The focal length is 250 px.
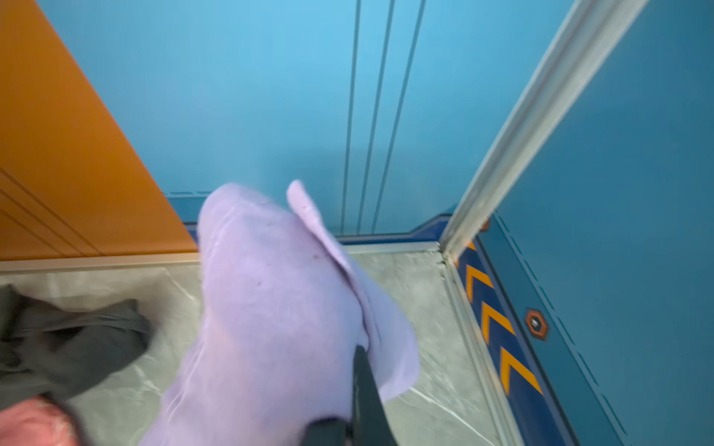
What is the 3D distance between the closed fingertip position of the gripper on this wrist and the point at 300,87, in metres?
0.324

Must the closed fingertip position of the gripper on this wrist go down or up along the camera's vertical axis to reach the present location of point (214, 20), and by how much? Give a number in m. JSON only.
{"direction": "up", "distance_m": 0.249}

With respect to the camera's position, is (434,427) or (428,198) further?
(428,198)

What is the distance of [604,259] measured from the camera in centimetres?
30.2

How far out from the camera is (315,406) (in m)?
0.066

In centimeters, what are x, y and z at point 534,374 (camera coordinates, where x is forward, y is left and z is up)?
(40.2, -29.9, -23.8)

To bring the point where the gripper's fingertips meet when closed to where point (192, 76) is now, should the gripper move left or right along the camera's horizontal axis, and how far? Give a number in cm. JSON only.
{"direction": "left", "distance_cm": 19.2}

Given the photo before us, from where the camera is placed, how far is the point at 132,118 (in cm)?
34.0

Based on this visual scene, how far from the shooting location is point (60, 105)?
12.52 inches

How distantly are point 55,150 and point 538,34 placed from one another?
2.216 feet

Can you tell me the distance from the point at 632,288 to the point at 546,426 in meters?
0.250

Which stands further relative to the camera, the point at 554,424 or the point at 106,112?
the point at 554,424

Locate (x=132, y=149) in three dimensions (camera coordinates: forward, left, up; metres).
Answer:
(0.373, 0.322, 0.092)

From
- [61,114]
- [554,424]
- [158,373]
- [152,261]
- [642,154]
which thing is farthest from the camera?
[152,261]

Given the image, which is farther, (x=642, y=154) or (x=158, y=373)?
(x=158, y=373)

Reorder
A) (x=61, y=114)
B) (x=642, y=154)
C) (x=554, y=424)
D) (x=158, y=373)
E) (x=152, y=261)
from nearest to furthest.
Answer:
(x=642, y=154) < (x=61, y=114) < (x=554, y=424) < (x=158, y=373) < (x=152, y=261)

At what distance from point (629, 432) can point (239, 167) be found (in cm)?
59.6

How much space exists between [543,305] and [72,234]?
2.806 ft

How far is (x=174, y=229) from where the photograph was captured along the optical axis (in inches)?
20.06

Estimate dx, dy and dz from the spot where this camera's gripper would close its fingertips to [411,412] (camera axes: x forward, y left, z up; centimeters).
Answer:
(30.7, -10.2, -24.5)

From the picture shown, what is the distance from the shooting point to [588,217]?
1.041ft

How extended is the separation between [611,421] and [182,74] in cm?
64.8

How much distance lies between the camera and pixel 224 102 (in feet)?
1.106

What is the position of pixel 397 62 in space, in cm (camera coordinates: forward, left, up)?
(32.2, -6.3, 18.5)

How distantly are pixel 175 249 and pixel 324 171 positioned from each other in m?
0.394

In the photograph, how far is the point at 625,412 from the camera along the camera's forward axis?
283 mm

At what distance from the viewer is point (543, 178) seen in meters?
0.380
